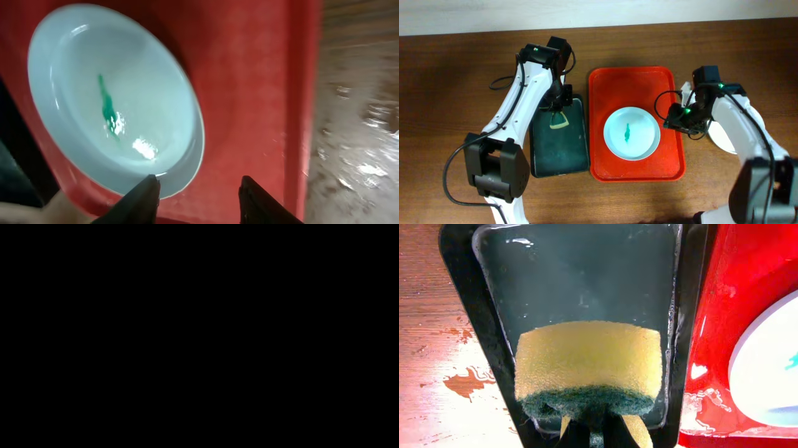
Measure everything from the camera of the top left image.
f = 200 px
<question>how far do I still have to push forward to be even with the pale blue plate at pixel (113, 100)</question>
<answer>11.1 cm.</answer>
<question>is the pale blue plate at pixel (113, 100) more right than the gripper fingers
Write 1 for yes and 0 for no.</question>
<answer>0</answer>
